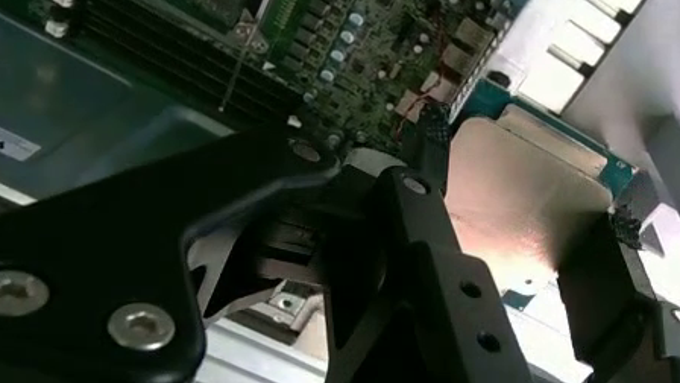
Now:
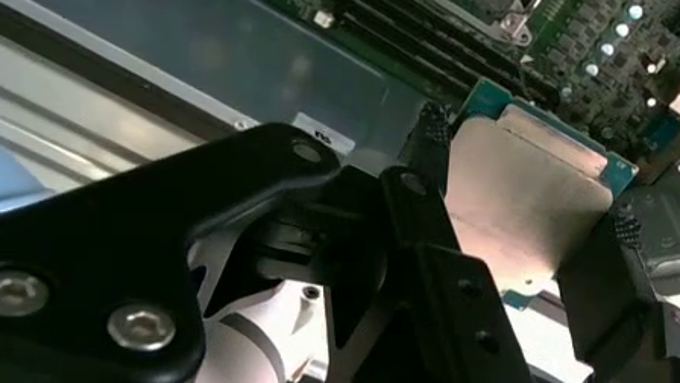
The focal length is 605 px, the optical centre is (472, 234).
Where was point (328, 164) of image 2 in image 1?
on the gripper
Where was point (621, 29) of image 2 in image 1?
[345, 36]
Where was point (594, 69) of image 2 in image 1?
[329, 75]
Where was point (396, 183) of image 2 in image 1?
on the gripper
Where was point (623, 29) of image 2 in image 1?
[347, 36]
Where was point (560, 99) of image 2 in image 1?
[306, 104]
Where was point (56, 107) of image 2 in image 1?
out of view
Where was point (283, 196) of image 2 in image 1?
on the gripper
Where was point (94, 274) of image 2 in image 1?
on the gripper
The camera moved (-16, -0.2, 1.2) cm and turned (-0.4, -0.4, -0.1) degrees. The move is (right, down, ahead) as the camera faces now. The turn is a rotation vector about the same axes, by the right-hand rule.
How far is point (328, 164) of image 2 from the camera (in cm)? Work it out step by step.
Same point in image 1: it moves with the camera, so can't triangulate
Depth: about 10.5 cm
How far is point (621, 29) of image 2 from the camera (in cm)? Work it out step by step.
Same point in image 1: (345, 36)
Lens distortion: small
Corrected for the turn = (345, 36) rotated by (0.4, 0.4, 0.1) degrees = (349, 31)
Parallax in x = 349 - 621 = -272 px
Pixels from centre = 349 - 472 = -123 px
Depth = (focal length * move right - pixels from centre * move ahead) / parallax = (605 * (-16) - (-123) * 1.2) / (-272) = (-9680 - (-147.6)) / (-272) = -9532.4 / (-272) = 35.0 cm
